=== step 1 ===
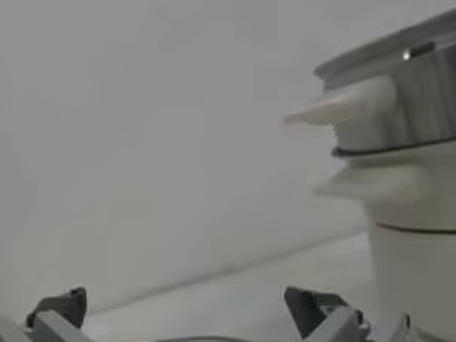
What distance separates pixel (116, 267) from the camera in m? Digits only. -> 0.707
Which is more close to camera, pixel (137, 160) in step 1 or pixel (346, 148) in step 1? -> pixel (346, 148) in step 1
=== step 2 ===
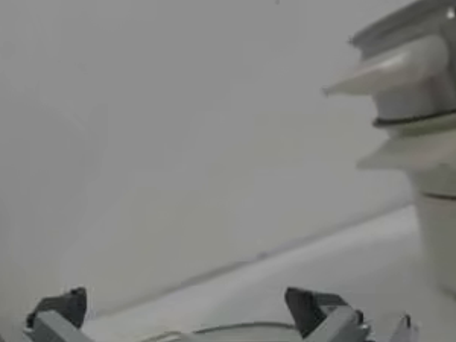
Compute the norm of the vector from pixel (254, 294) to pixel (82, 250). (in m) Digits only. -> 0.261
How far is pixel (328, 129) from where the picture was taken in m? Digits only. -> 0.717
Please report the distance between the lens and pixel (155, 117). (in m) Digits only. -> 0.689
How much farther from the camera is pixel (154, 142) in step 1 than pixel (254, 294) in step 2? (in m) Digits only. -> 0.117
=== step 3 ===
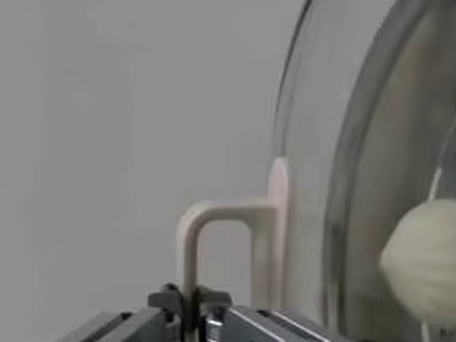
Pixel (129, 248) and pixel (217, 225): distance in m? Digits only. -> 0.099
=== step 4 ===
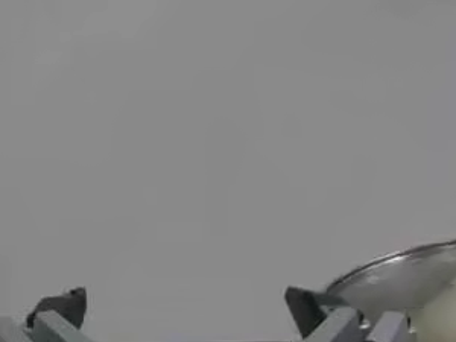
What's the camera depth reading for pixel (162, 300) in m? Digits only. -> 0.606
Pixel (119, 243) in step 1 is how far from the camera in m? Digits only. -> 0.705
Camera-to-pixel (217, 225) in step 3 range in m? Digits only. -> 0.550
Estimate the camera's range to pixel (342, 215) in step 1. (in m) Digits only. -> 0.746
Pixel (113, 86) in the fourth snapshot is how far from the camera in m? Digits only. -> 0.573
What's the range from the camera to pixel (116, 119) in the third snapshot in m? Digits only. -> 0.536
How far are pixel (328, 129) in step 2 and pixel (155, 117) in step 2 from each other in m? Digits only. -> 0.241
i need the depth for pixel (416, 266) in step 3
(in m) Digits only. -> 0.303
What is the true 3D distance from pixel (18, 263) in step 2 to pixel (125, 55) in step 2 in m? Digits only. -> 0.332
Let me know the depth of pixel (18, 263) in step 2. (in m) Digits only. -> 0.682
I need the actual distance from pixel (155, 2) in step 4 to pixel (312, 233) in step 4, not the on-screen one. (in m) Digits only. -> 0.339
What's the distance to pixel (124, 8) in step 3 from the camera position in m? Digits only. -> 0.545
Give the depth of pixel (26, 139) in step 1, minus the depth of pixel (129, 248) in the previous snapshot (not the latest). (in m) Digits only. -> 0.144
